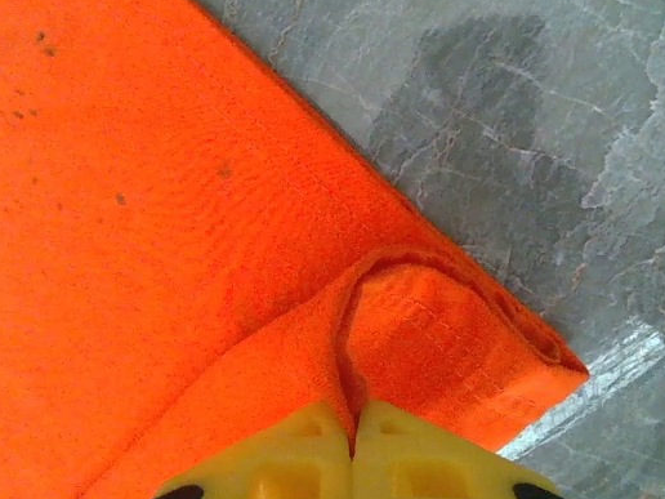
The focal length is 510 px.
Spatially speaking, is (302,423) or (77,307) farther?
(77,307)

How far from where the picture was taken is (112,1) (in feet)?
0.428

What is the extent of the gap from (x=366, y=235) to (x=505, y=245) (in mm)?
36

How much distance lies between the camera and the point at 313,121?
0.417ft

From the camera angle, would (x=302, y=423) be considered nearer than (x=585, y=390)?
Yes

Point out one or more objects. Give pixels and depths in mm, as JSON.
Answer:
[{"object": "bare tabletop", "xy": [557, 127], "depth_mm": 114}, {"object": "orange-red t-shirt", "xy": [103, 191], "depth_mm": 151}]

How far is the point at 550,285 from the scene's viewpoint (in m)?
0.127

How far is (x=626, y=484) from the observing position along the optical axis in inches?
5.49

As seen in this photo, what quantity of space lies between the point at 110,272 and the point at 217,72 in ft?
0.240

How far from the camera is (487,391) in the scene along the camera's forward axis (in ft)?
0.412

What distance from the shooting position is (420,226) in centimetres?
12.7

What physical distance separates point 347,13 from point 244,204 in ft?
0.185

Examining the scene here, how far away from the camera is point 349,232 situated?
0.134 metres

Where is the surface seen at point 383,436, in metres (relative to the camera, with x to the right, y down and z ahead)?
(0.008, 0.028, 0.077)

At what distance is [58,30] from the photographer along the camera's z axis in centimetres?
13.7

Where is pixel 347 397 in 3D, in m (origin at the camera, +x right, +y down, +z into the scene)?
(0.003, 0.027, 0.092)

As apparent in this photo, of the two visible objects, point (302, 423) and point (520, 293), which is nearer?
point (302, 423)

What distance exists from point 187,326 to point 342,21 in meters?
0.100
